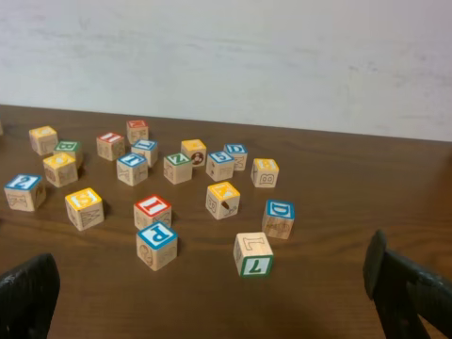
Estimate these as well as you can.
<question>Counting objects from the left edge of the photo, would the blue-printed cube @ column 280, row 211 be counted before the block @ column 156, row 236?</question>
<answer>no</answer>
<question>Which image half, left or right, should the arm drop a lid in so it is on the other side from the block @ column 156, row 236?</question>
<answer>right</answer>
